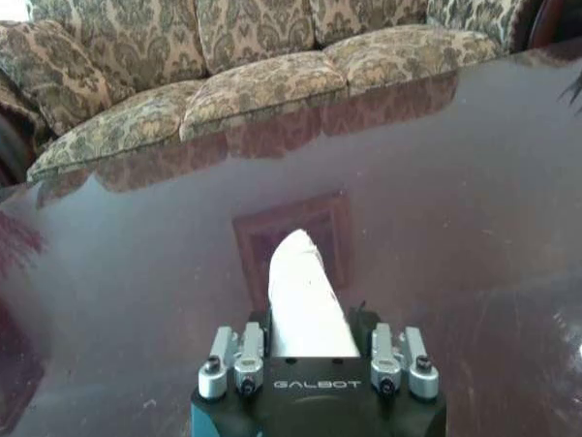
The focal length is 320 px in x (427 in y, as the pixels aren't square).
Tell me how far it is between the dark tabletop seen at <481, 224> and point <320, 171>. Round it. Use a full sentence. In the real scene, the dark tabletop seen at <481, 224> and point <320, 171> are separated by 23 cm, point to point.
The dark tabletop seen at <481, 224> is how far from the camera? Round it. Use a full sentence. The image puts the dark tabletop seen at <481, 224> at a depth of 33 cm.
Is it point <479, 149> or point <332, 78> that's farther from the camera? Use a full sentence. Of the two, point <479, 149> and point <332, 78>, the farther is point <332, 78>.
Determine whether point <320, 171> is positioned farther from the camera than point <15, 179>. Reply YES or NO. NO
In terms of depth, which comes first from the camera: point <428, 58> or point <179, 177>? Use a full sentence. Of point <179, 177> and point <428, 58>, the one nearer the lens is point <179, 177>.
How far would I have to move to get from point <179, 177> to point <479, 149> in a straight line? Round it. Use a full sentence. The 3D distance between point <179, 177> and point <479, 149> comes to 49 cm.
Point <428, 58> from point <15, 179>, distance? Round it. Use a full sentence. Point <428, 58> and point <15, 179> sit about 144 cm from each other.
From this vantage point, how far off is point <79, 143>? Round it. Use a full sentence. From where the picture was taken, point <79, 143> is about 106 cm away.
